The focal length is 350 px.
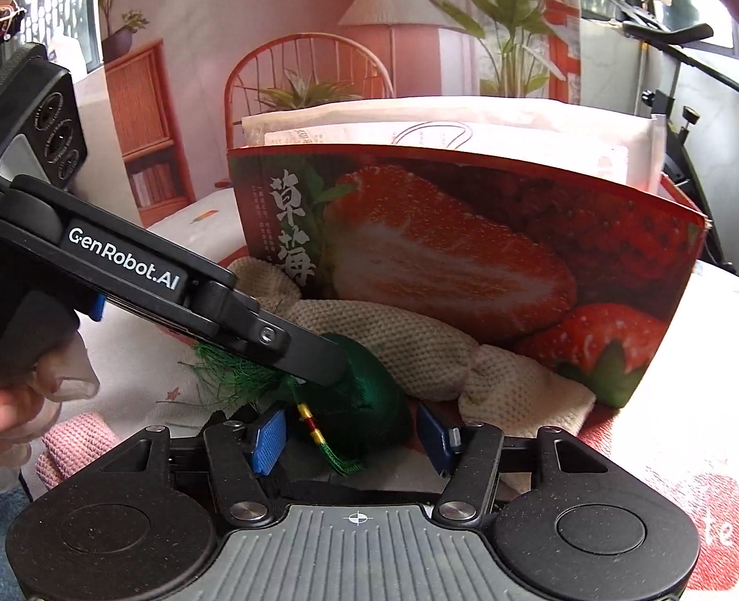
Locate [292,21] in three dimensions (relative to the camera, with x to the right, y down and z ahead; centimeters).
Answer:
(-16.4, -64.7, 61.4)

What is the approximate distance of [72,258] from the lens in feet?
0.217

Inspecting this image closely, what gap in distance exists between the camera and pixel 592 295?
154 mm

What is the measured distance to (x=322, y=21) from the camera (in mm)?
620

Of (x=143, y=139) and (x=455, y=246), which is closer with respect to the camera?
(x=455, y=246)

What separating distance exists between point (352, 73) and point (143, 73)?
0.541 m

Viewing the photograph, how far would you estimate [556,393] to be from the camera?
15.8 centimetres

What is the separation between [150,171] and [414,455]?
980mm

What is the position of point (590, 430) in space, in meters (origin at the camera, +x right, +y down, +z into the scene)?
(0.131, 0.073, 0.169)

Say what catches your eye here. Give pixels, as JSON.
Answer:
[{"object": "tabletop", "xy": [655, 405]}]

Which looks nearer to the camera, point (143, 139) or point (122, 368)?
point (122, 368)

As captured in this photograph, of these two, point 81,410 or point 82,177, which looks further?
point 82,177

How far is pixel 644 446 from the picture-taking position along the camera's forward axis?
0.491ft

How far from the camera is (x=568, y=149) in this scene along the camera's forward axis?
0.133m

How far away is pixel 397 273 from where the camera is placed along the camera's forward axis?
0.708ft

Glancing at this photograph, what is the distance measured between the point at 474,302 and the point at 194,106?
862mm

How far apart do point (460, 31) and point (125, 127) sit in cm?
88.3

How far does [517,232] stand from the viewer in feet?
0.531
